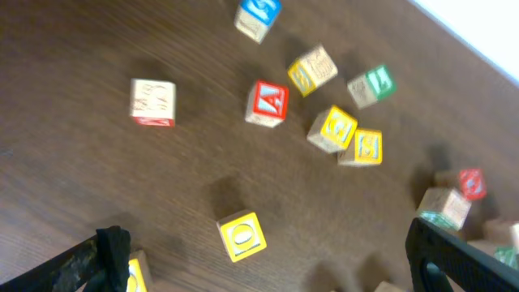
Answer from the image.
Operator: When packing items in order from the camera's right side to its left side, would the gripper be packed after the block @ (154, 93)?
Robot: no
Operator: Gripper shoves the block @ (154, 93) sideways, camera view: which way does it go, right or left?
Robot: left
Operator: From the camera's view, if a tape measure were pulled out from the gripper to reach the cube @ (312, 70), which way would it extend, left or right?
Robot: right
